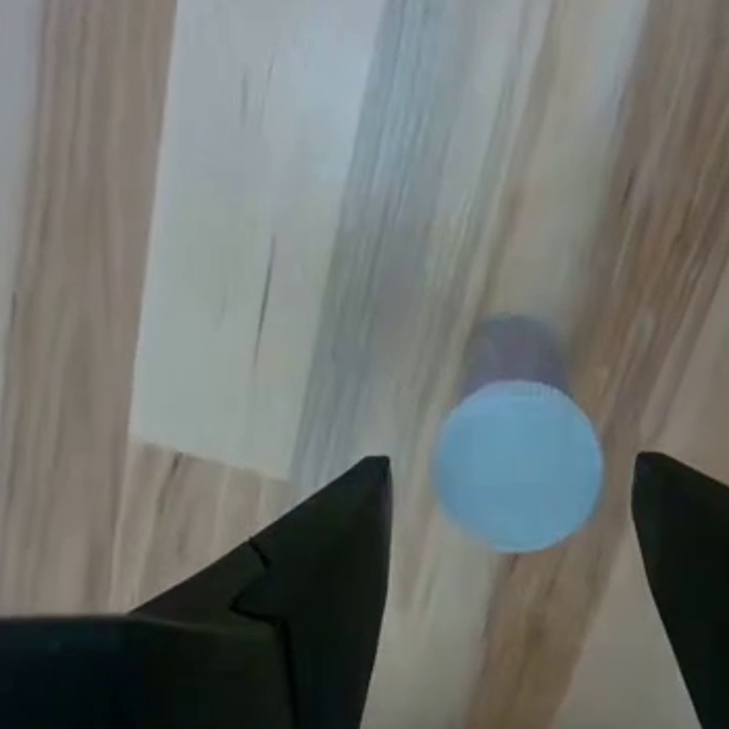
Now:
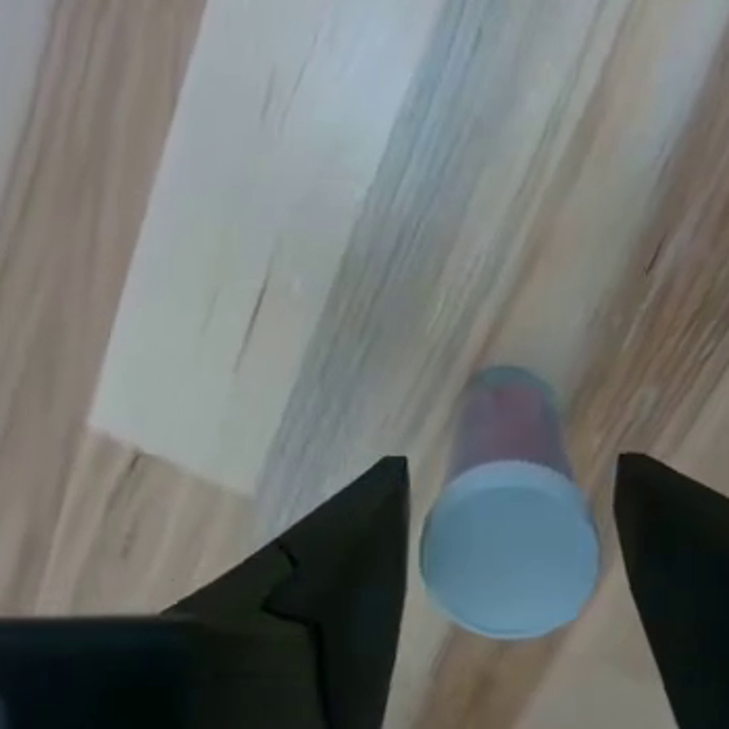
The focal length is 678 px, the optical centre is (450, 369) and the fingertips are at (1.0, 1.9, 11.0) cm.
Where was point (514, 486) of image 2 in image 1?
[518, 401]
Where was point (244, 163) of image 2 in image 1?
[232, 163]
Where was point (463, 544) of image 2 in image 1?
[472, 466]
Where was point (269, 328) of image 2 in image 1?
[278, 316]
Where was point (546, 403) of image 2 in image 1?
[548, 344]
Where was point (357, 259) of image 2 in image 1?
[349, 234]
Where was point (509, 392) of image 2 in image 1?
[511, 340]
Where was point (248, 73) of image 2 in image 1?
[223, 78]
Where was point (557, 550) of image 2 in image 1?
[562, 460]
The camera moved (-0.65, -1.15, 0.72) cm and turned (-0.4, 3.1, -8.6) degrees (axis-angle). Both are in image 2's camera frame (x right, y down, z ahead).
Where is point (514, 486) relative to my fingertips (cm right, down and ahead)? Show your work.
In image 1: (518, 401)
Lens distortion: small
Without the rotation = (518, 401) rotated by (0.4, -3.1, 8.6) degrees = (476, 403)
Disparity in y = 403 - 486 = -83 px
Pixels from centre = 403 - 369 = 34 px
Depth = (focal length * move down - pixels from centre * move ahead) / disparity = (678 * (-1.15) - 34 * 0.72) / (-83) = (-779.7 - 24.48) / (-83) = -804.18 / (-83) = 9.7 cm
Right of the camera = (x - centre x) * depth / focal length = (514 - 450) * 9.7 / 678 = 0.9 cm
Down from the camera = (y - centre y) * depth / focal length = (486 - 369) * 9.7 / 678 = 1.7 cm
From the fingertips = (right, down, depth) - fingertips = (0.9, 1.7, 9.7) - (1.0, 1.9, 11.0) = (-0.1, -0.2, -1.3) cm
If I closed now, would that point be between the fingertips? yes
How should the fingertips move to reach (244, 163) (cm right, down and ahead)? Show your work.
In image 1: (232, 163)
Lens distortion: small
Without the rotation = (232, 163) rotated by (0.4, -3.1, 8.6) degrees = (225, 120)
Disparity in y = 120 - 163 = -43 px
Pixels from centre = 120 - 369 = -249 px
Depth = (focal length * move down - pixels from centre * move ahead) / disparity = (678 * (-1.15) - (-249) * 0.72) / (-43) = (-779.7 - (-179.28)) / (-43) = -600.42 / (-43) = 14.0 cm
Right of the camera = (x - centre x) * depth / focal length = (244 - 450) * 14.0 / 678 = -4.3 cm
Down from the camera = (y - centre y) * depth / focal length = (163 - 369) * 14.0 / 678 = -4.3 cm
From the fingertips = (right, down, depth) - fingertips = (-4.3, -4.3, 14.0) - (1.0, 1.9, 11.0) = (-5.3, -6.2, 3.0) cm
If I closed now, would that point be between the fingertips? no
